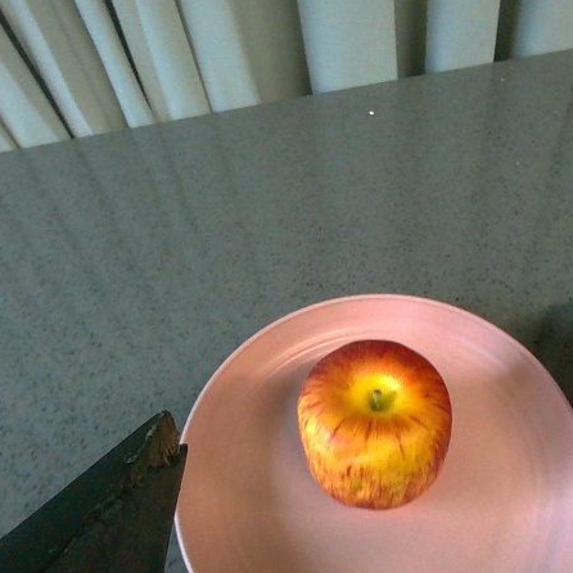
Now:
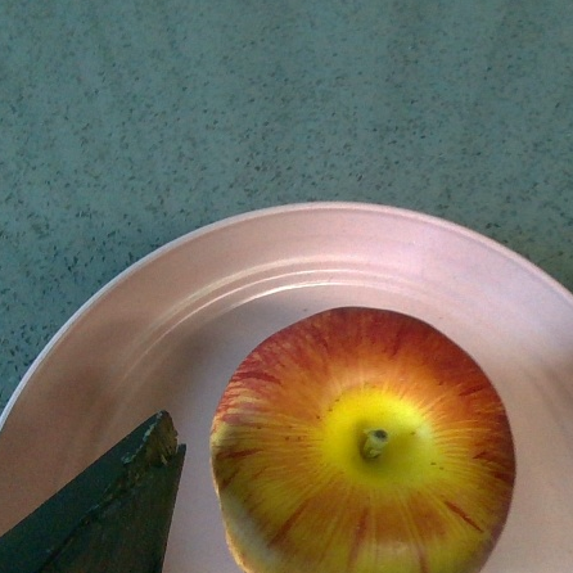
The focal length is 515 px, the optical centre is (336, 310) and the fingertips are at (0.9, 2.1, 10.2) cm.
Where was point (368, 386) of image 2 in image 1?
[370, 371]
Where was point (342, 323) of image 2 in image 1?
[356, 346]
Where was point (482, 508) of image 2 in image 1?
[427, 418]
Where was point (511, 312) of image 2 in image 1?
[470, 348]
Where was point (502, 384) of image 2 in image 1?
[471, 390]
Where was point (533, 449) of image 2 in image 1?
[493, 426]
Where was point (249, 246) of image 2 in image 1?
[306, 327]
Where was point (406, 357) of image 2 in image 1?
[388, 357]
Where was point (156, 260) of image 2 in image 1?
[253, 341]
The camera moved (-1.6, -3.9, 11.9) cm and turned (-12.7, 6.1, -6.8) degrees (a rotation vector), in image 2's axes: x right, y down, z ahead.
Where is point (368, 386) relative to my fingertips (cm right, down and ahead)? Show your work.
Same point in image 1: (370, 371)
Lens distortion: small
Without the rotation = (370, 371) rotated by (12.7, -6.1, 6.8) degrees = (314, 257)
Shift in y = 257 - 386 = -129 px
Pixels from centre = 257 - 310 = -53 px
Depth = (focal length · move down - pixels from centre · move ahead) / shift = (515 · (-3.9) - (-53) · 11.9) / (-129) = (-2008.5 - (-630.7)) / (-129) = -1377.8 / (-129) = 10.7 cm
Right of the camera = (x - centre x) · depth / focal length = (368 - 336) · 10.7 / 515 = 0.7 cm
Down from the camera = (y - centre y) · depth / focal length = (386 - 310) · 10.7 / 515 = 1.6 cm
From the fingertips = (right, down, depth) - fingertips = (0.7, 1.6, 10.7) - (0.9, 2.1, 10.2) = (-0.2, -0.5, 0.5) cm
Between the fingers? maybe
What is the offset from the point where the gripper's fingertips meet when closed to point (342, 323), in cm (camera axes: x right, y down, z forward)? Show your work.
Same point in image 1: (356, 346)
Lens distortion: small
Without the rotation = (356, 346) rotated by (12.7, -6.1, 6.8) degrees = (303, 230)
Shift in y = 230 - 323 = -93 px
Pixels from centre = 230 - 310 = -80 px
Depth = (focal length · move down - pixels from centre · move ahead) / shift = (515 · (-3.9) - (-80) · 11.9) / (-93) = (-2008.5 - (-952)) / (-93) = -1056.5 / (-93) = 11.4 cm
Right of the camera = (x - centre x) · depth / focal length = (342 - 336) · 11.4 / 515 = 0.1 cm
Down from the camera = (y - centre y) · depth / focal length = (323 - 310) · 11.4 / 515 = 0.3 cm
From the fingertips = (right, down, depth) - fingertips = (0.1, 0.3, 11.4) - (0.9, 2.1, 10.2) = (-0.8, -1.8, 1.2) cm
Between the fingers? no
